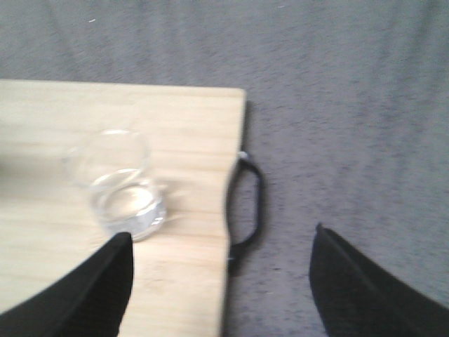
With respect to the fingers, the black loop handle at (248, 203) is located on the right.
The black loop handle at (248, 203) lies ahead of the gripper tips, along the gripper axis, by 13.9 centimetres.
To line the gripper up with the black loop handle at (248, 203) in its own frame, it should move 1.8 centimetres to the right and 5.4 centimetres down.
